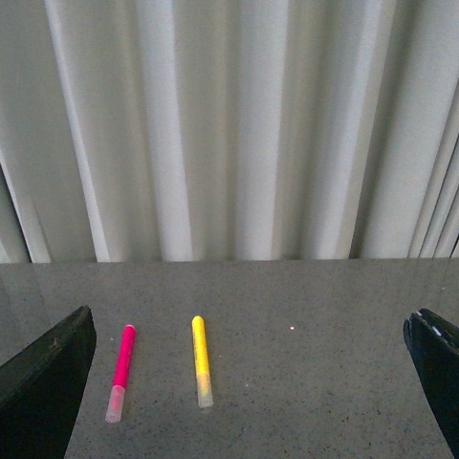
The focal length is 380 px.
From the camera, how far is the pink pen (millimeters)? 425 mm
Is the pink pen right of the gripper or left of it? left
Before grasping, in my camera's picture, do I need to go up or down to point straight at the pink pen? down
